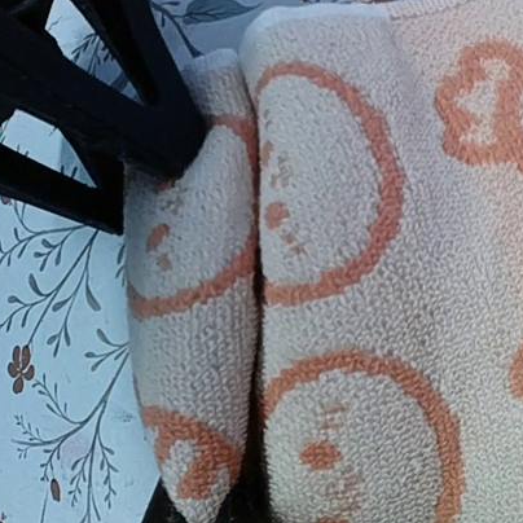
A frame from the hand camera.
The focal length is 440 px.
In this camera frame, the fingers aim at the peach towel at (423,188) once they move up.
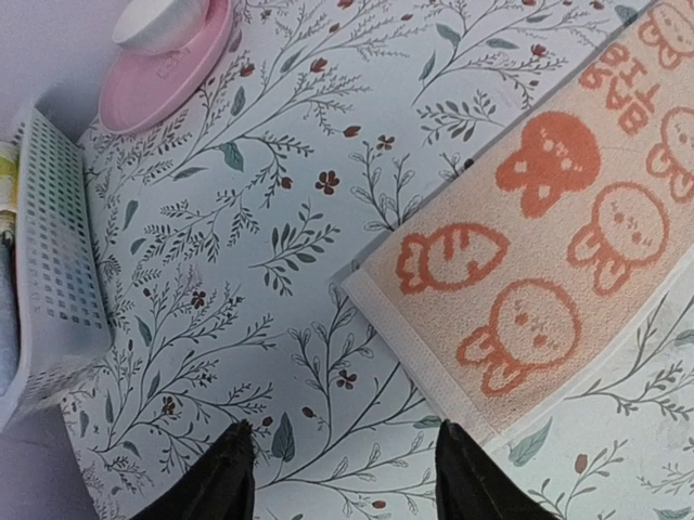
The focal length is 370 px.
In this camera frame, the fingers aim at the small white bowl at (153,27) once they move up.
